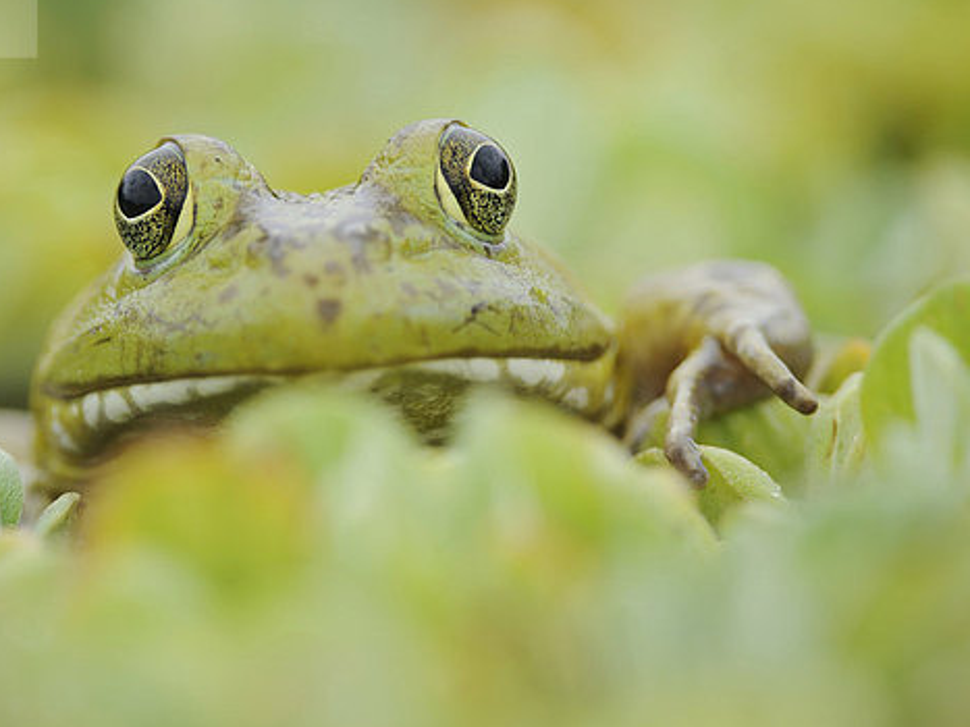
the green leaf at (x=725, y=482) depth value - 21.0 centimetres
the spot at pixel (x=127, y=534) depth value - 16.8 centimetres
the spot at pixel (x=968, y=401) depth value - 18.5 centimetres
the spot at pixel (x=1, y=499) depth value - 21.0 centimetres
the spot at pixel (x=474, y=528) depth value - 17.1 centimetres
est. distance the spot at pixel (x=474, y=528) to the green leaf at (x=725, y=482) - 5.0 centimetres
